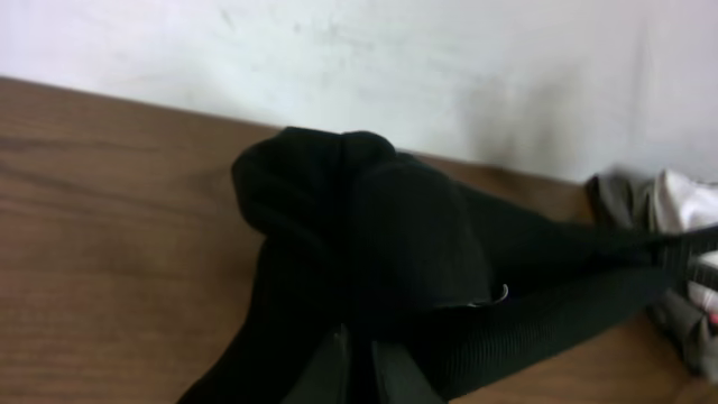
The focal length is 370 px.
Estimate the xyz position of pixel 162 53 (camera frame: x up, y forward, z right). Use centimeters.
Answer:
(15.3, 37.1, -20.6)

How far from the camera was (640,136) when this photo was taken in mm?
536

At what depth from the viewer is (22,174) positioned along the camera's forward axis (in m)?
0.334

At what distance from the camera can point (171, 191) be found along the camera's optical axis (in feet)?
1.228

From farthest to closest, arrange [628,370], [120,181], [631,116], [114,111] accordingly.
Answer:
[631,116], [628,370], [114,111], [120,181]

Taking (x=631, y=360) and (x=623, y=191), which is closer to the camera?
(x=631, y=360)

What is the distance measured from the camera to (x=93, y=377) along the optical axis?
0.903 feet

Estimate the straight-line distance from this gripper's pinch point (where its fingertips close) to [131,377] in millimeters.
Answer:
280

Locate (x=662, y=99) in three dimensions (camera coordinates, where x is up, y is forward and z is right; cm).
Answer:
(13.6, 47.4, 39.5)

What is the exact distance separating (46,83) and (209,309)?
0.310 metres

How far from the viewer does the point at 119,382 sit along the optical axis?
27.9 centimetres

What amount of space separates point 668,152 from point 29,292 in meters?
0.819

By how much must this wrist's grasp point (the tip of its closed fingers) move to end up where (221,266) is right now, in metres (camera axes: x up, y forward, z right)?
(-0.028, 0.257, -0.135)

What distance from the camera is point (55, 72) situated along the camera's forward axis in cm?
38.0

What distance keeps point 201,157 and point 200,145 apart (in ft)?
0.060

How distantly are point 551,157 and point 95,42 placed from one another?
0.604 meters

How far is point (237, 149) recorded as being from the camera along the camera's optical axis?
0.429 m

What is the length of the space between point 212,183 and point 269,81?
0.131 m

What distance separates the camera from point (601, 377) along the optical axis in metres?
0.434

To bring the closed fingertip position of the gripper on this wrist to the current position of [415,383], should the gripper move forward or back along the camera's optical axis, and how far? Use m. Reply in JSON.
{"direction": "back", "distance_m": 0.036}

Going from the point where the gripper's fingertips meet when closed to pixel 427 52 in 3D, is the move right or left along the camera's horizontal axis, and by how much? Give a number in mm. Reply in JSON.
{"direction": "right", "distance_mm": 72}

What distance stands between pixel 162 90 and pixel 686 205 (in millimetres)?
669

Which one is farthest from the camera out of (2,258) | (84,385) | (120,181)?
(120,181)

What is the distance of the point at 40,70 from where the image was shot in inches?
14.87

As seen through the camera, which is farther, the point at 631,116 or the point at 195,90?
the point at 631,116

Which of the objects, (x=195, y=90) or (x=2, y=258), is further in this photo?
(x=195, y=90)

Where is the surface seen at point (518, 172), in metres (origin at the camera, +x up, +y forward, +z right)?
(0.049, 0.590, 0.254)
